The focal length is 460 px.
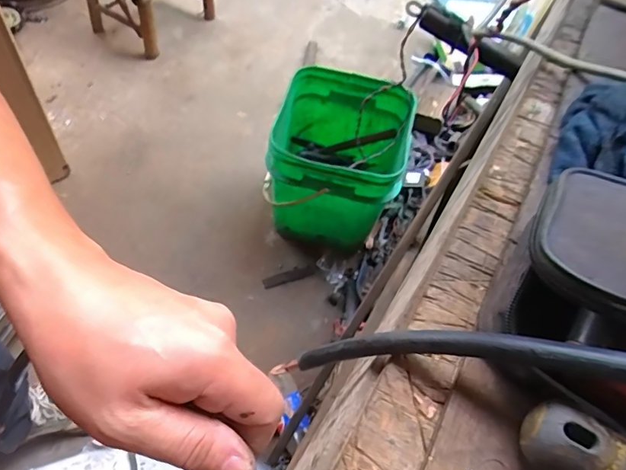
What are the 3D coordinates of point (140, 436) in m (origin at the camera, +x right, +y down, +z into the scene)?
(-0.068, 0.080, 0.175)

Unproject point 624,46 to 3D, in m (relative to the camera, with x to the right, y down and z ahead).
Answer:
(0.251, -0.151, 0.406)

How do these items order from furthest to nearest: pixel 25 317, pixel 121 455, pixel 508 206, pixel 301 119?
pixel 301 119
pixel 121 455
pixel 508 206
pixel 25 317

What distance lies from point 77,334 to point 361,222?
95.3 centimetres

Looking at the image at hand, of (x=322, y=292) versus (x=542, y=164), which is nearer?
(x=542, y=164)

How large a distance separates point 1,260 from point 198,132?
1322 mm

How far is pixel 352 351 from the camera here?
0.264 meters

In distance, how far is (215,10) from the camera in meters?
1.795

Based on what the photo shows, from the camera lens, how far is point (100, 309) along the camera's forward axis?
187mm

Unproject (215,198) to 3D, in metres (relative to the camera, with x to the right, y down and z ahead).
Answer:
(-0.286, -0.106, 1.341)

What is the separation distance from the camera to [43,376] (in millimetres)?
177

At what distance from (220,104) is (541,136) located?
136.6 cm

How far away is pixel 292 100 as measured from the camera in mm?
1187

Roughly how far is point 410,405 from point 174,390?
0.121 m

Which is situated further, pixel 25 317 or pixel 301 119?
pixel 301 119

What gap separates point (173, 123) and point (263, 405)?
4.564ft

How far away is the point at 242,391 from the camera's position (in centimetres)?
19.3

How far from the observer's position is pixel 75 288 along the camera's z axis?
192mm

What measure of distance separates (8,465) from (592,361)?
1.092 meters

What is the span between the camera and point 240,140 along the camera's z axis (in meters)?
1.431

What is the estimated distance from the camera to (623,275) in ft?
0.660

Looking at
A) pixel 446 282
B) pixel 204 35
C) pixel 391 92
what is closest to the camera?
pixel 446 282

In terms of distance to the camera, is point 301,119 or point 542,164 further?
point 301,119
